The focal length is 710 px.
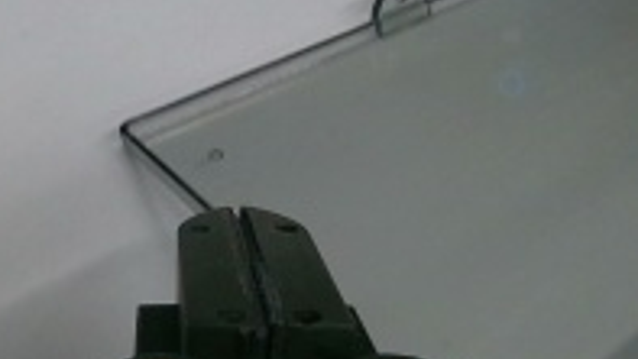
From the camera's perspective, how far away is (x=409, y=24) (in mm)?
209

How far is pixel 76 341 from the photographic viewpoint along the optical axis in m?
0.129

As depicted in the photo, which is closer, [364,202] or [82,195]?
[82,195]

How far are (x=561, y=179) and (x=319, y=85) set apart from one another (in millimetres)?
65

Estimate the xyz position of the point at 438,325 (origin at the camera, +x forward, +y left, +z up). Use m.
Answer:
(0.155, -0.024, -0.031)

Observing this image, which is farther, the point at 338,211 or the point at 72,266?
the point at 338,211

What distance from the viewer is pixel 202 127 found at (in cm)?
16.7

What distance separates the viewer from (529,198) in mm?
184

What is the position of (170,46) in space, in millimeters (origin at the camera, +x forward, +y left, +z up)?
(179, 38, 34)

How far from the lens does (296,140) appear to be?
0.173 meters

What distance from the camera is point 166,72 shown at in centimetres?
17.4

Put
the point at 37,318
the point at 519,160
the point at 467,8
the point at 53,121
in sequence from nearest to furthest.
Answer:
the point at 37,318
the point at 53,121
the point at 519,160
the point at 467,8

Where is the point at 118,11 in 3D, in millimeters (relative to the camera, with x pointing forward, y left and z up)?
(182, 53, 45)

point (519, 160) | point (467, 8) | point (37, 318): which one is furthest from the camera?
point (467, 8)

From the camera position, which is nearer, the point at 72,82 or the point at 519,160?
the point at 72,82

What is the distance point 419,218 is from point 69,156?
0.268ft

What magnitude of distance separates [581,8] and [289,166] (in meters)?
0.117

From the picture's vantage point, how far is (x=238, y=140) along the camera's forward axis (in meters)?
0.168

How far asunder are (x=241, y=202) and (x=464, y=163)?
0.059 meters

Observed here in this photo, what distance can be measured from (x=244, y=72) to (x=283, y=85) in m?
0.010

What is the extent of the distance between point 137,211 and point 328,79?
0.065 m

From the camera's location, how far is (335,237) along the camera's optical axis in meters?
0.160

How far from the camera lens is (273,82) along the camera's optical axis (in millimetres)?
182
